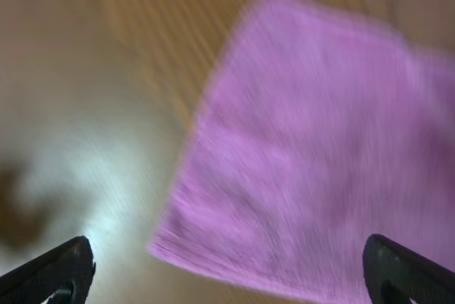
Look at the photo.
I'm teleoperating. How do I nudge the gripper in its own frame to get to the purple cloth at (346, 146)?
Move 4.4 in to the right, 1.1 in down and 6.6 in forward.
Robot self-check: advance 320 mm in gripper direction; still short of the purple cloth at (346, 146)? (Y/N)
N.
